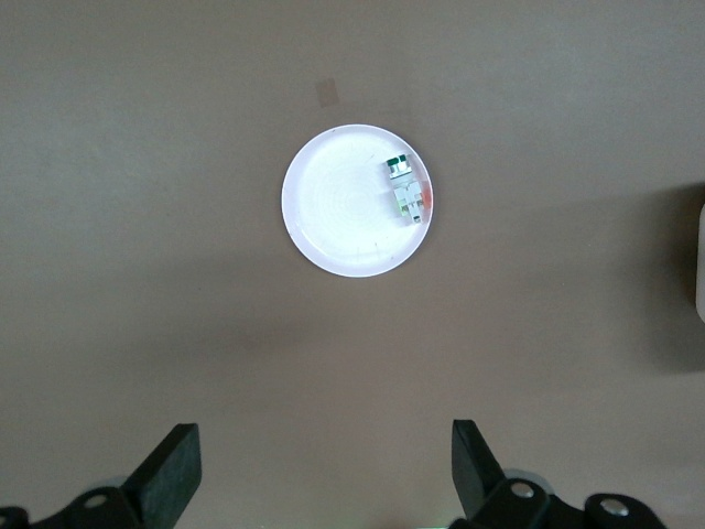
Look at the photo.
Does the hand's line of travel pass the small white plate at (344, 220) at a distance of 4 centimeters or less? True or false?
false

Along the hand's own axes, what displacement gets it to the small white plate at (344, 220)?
left by 0.5 centimeters; up by 9.0 centimeters; forward by 38.6 centimeters

